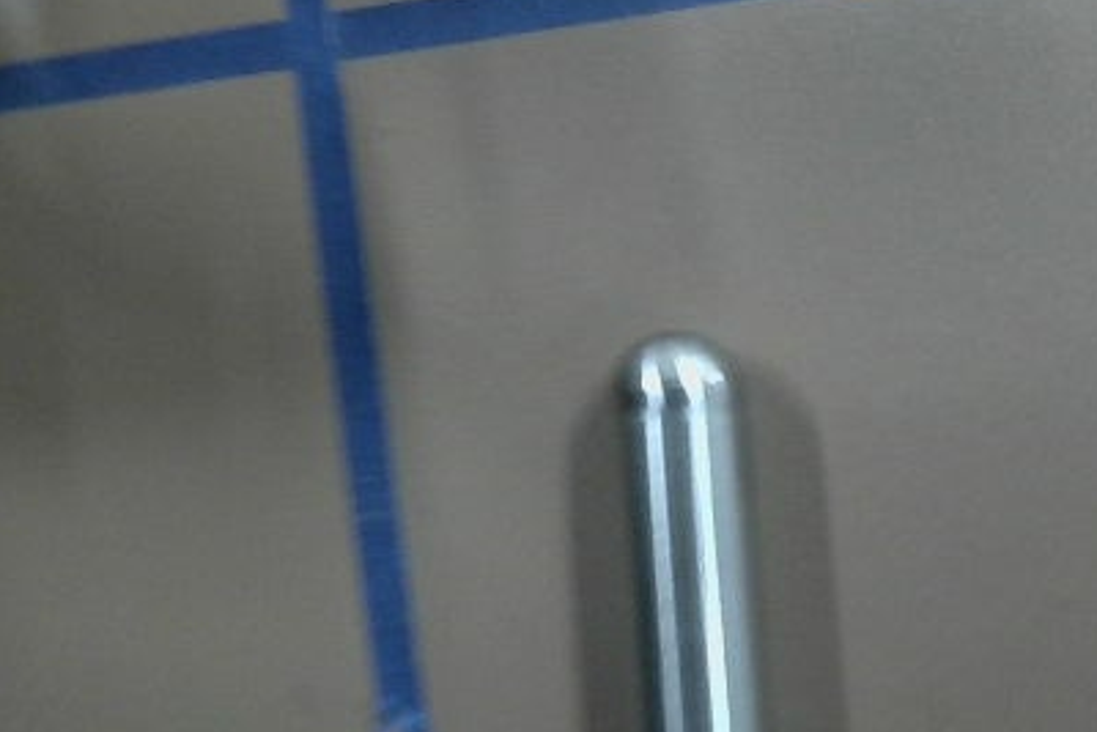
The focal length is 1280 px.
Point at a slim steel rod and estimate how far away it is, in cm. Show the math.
Pixel: (684, 429)
Edges: (641, 594), (751, 586)
Apparent size = sqrt((751 - 641)^2 + (594 - 586)^2) = 110 px
Real size: about 1.9 cm
Distance from the camera = focal length * real size / apparent size = 1280 * 1.9 / 110 = 22.1 cm
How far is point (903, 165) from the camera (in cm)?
22.9
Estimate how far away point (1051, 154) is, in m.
0.225
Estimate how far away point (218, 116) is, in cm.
25.0
